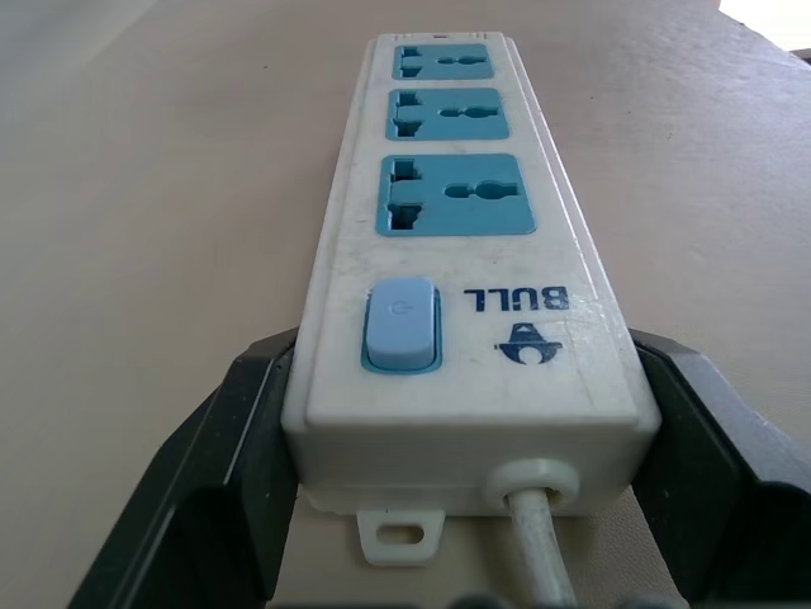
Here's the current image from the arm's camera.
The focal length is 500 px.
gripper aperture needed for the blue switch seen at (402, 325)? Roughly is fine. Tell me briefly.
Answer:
The blue switch seen at (402, 325) has a width of 1 centimeter.
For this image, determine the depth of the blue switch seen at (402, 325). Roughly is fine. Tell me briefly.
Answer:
From the viewpoint of this photo, the blue switch seen at (402, 325) is 8 centimeters away.
